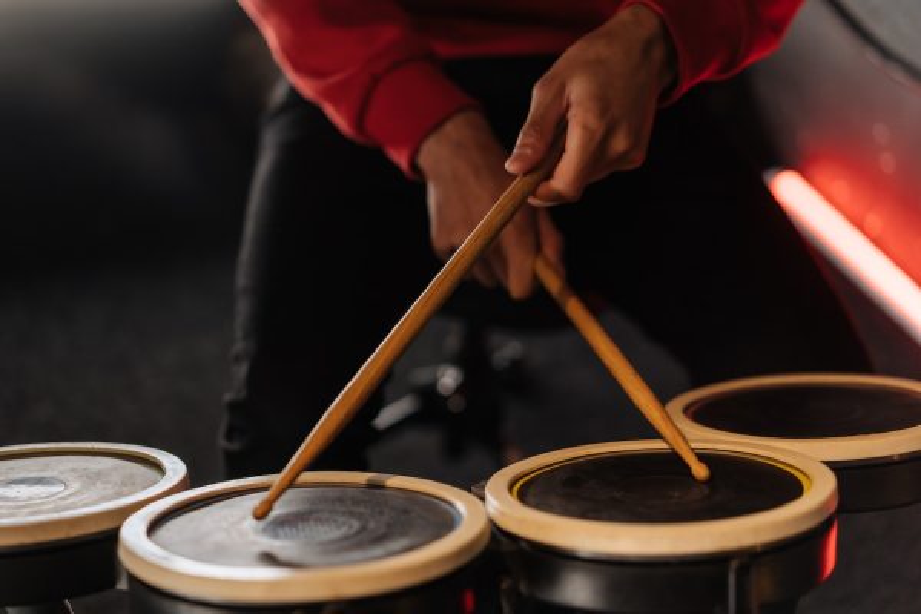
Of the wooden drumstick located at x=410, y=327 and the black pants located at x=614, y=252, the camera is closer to the wooden drumstick.
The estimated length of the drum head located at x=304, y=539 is 9.0 inches.
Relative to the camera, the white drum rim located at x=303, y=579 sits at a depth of 42.2 inches.
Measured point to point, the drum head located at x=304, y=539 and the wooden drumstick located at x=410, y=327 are 6.5 inches apart.
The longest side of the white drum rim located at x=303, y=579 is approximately 8.5 inches.
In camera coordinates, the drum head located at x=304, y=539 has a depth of 45.5 inches.
